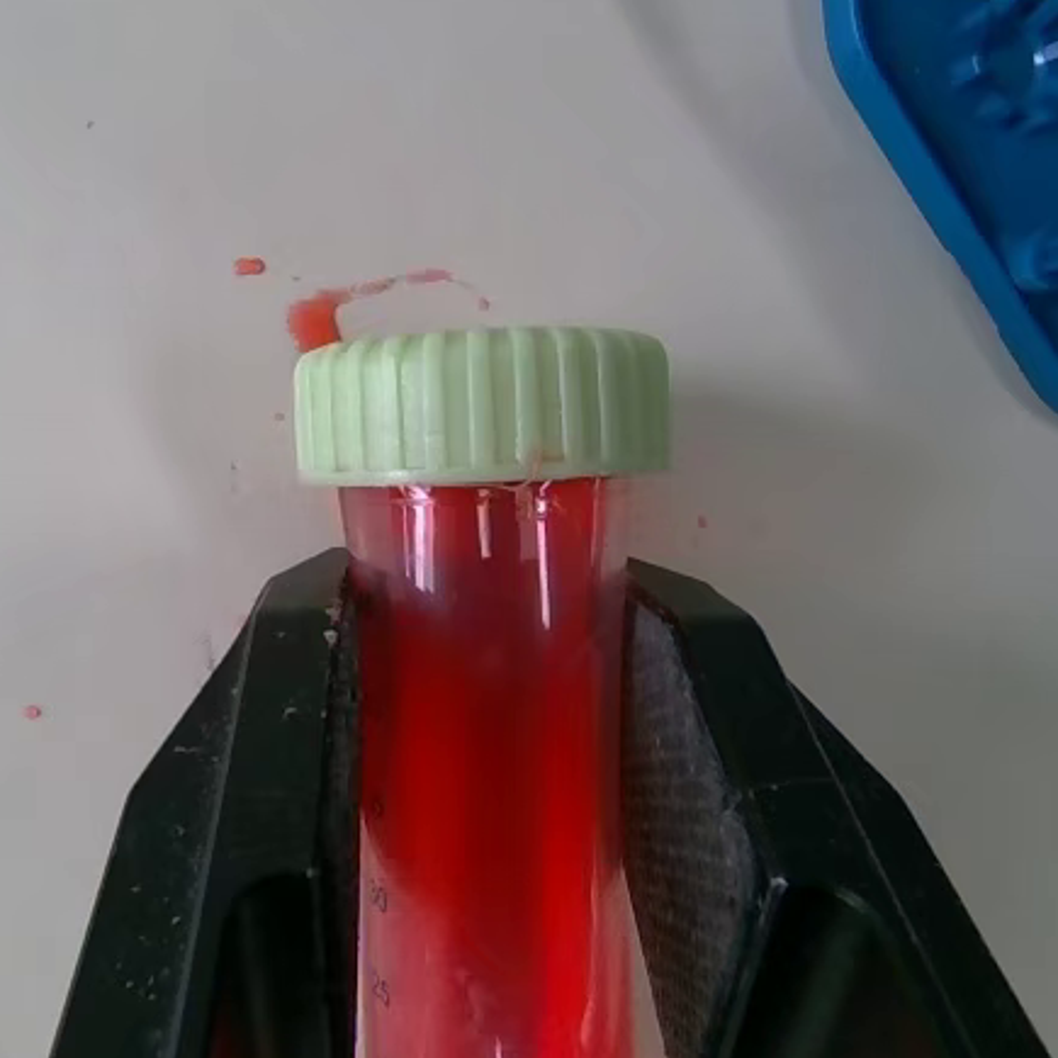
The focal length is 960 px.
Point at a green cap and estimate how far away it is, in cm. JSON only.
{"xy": [460, 404], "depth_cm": 8.5}
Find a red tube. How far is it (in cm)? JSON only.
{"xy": [487, 587], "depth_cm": 8.7}
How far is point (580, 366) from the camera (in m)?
0.09
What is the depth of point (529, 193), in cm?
10.3
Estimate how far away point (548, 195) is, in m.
0.10
